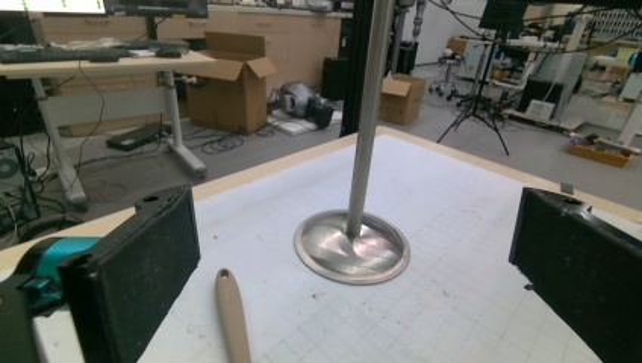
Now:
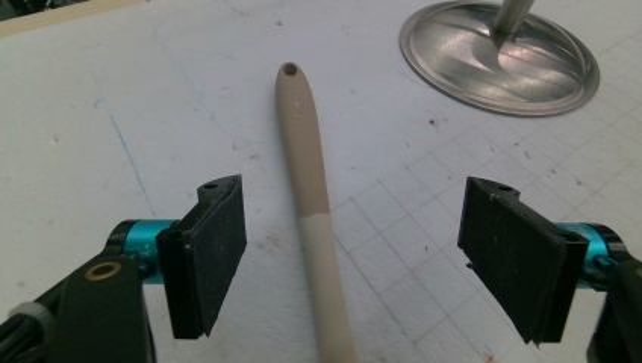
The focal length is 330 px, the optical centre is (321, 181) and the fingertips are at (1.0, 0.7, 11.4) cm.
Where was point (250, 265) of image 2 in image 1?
out of view
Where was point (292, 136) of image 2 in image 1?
[227, 319]
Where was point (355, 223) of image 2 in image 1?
out of view
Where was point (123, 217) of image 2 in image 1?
out of view
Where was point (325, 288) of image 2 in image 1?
out of view
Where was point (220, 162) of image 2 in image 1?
[179, 343]
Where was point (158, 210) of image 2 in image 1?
out of view
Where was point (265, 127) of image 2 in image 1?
[209, 314]
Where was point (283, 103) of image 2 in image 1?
[220, 297]
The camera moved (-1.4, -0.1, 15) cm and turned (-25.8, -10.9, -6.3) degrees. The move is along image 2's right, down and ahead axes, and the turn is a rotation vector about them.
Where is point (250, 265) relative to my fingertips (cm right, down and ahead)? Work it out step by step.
Same point in image 1: out of view, so can't triangulate
Depth by eye ≈ 15.3 cm
Right of the camera = (x - centre x) · depth / focal length = (250 - 321) · 15.3 / 330 = -3.3 cm
Down from the camera = (y - centre y) · depth / focal length = (265 - 181) · 15.3 / 330 = 3.9 cm
Offset = (right, down, depth) - fingertips = (-3.3, 3.9, 15.3) - (1.0, 0.7, 11.4) = (-4.3, 3.2, 3.9) cm
Would closing now pinch that exact spot? no
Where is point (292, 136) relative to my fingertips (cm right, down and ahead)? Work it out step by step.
Same point in image 1: (227, 319)
Lens distortion: small
With the camera's turn undone = (227, 319) rotated by (25.8, 10.9, 6.3) degrees = (292, 155)
Disparity in y = 155 - 136 = 19 px
Pixels from centre = 155 - 181 = -26 px
Depth = (focal length · move down - pixels from centre · move ahead) / disparity = (330 · (-0.1) - (-26) · 15) / 19 = (-33 - (-390)) / 19 = 357 / 19 = 18.8 cm
Right of the camera = (x - centre x) · depth / focal length = (292 - 321) · 18.8 / 330 = -1.7 cm
Down from the camera = (y - centre y) · depth / focal length = (136 - 181) · 18.8 / 330 = -2.6 cm
Offset = (right, down, depth) - fingertips = (-1.7, -2.6, 18.8) - (1.0, 0.7, 11.4) = (-2.7, -3.3, 7.4) cm
Would closing now pinch that exact spot? no
